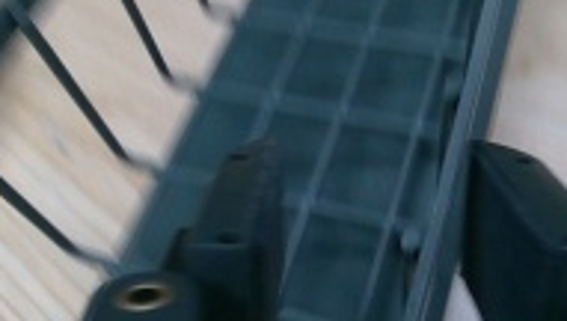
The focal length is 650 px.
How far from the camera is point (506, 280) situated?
0.084 metres

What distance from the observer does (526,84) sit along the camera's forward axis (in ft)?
0.712

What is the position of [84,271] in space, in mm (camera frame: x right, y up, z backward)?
(-63, -35, -208)

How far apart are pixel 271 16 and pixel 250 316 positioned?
6.87 inches

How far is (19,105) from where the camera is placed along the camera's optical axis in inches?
9.85

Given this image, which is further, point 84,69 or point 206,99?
point 84,69

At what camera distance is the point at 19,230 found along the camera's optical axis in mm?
221

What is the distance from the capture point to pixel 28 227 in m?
0.221

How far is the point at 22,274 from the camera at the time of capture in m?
0.212

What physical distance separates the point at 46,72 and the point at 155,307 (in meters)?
0.207

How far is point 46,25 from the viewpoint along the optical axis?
0.269 meters

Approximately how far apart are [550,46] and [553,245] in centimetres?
17.2

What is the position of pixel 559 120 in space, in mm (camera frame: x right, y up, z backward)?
(91, 13, -207)

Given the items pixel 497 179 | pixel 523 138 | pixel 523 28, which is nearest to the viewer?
pixel 497 179

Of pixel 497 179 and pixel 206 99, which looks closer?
pixel 497 179

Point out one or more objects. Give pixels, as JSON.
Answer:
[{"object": "basket", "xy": [348, 40]}]

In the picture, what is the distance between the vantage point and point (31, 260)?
21.4cm

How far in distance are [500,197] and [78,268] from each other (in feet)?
0.518
